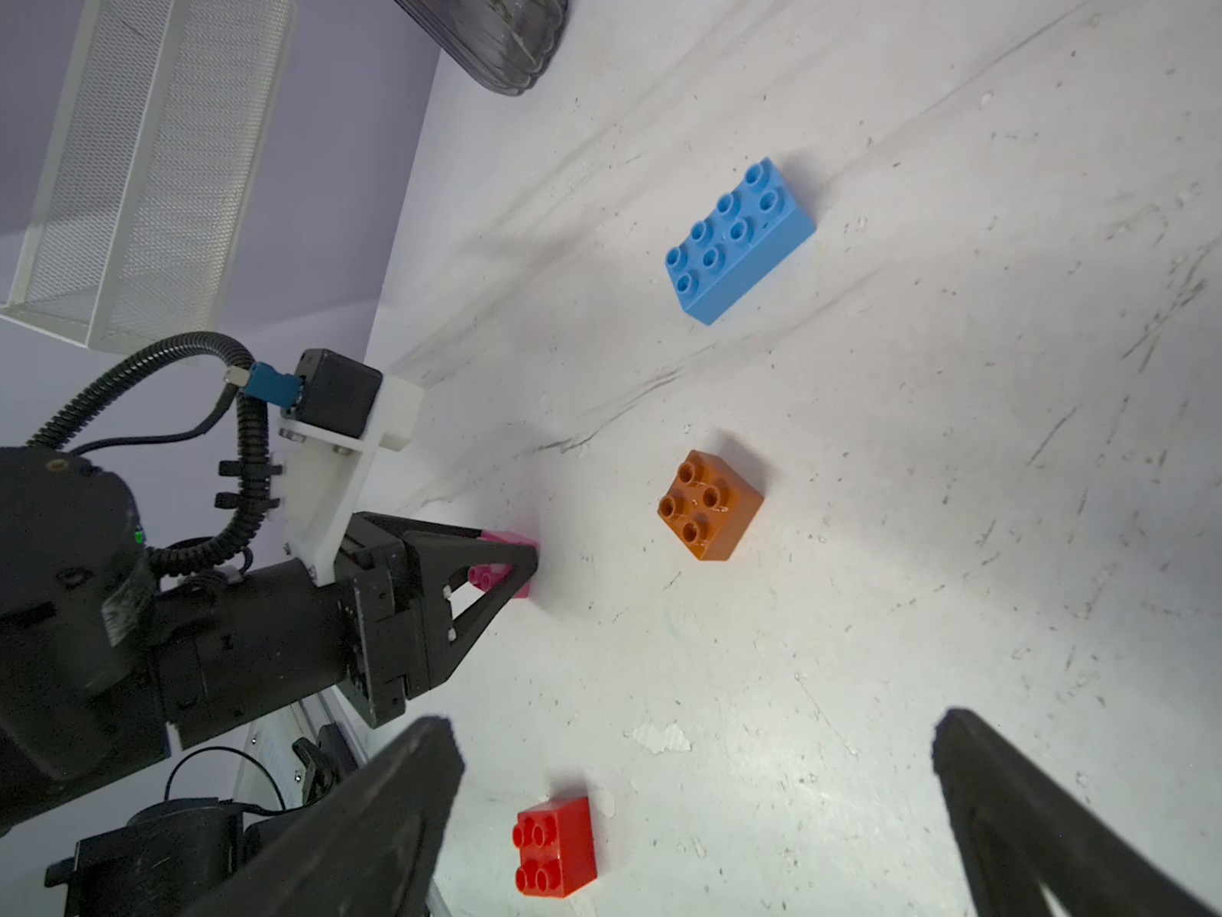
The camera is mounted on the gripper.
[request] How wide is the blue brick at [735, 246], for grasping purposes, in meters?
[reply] 0.04 meters
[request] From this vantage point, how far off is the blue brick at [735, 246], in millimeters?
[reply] 223 millimeters
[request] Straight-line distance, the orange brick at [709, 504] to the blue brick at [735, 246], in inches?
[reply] 4 inches
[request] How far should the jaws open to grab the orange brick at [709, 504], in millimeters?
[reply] 36 millimeters
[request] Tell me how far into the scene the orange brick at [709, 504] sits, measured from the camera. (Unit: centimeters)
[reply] 21 centimeters
